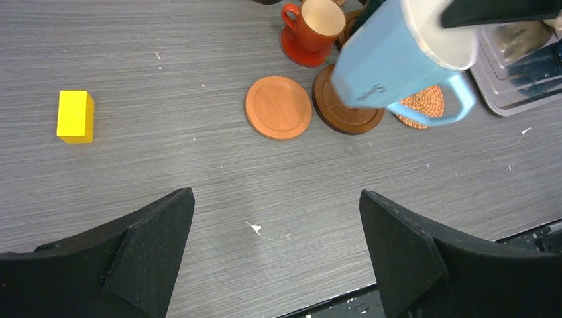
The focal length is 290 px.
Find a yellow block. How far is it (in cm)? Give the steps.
Location: (74, 115)
Edge pixels: (75, 90), (75, 143)
Span in pixels = 143 - 90 = 53 px
True span ≈ 5.5 cm
Distance = focal length · true span / span in pixels = 290 · 5.5 / 53 = 30.1 cm
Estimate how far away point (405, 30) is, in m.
0.203
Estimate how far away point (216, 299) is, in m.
0.303
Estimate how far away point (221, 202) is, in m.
0.330
